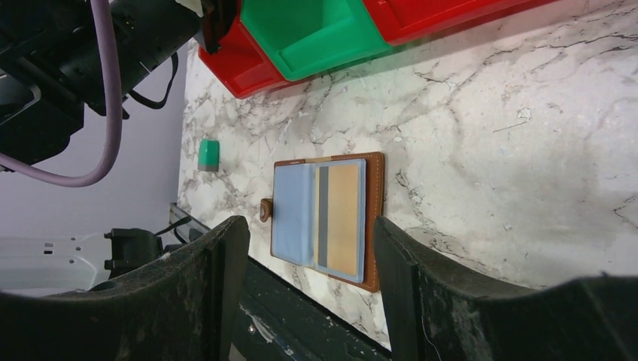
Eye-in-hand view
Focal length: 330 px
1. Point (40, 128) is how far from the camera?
Roughly 26.2 centimeters.
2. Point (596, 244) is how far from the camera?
Roughly 14.1 centimeters.
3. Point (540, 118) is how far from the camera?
Roughly 16.0 centimeters.
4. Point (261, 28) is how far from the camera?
Roughly 26.5 centimeters.
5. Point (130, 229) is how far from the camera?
Roughly 46.8 centimeters.
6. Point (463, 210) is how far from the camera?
Roughly 19.1 centimeters.
